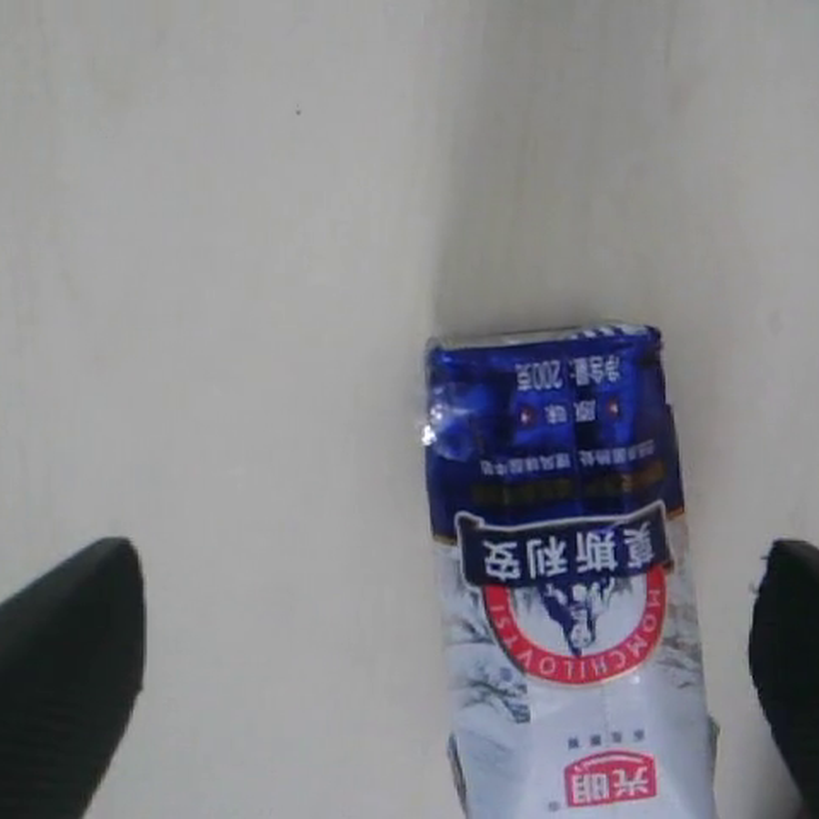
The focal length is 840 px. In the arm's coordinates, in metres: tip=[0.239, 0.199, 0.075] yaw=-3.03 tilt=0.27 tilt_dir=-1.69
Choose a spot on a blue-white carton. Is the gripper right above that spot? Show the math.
Blue-white carton: pixel (562, 546)
Spot straight below the gripper: (437, 507)
Offset right in the image ≈ 0.024 m
Offset up in the image ≈ -0.006 m
Image right, in the arm's axes = (cos(yaw), sin(yaw)) = (cos(-3.03), sin(-3.03)) = (-0.994, -0.111)
Image up, in the arm's axes = (-sin(yaw), cos(yaw)) = (0.111, -0.994)
Move = offset right × image right + offset up × image up = 0.024 × (-0.994, -0.111) + (-0.006) × (0.111, -0.994) = (-0.025, 0.003) m
Goal = tip + move = (0.239, 0.199) + (-0.025, 0.003) = (0.214, 0.202) m
Length of the move = √((-0.025)² + 0.003²) = 0.025 m
Lined up (within 0.02 m)? 0.025 ≥ 0.02, so no
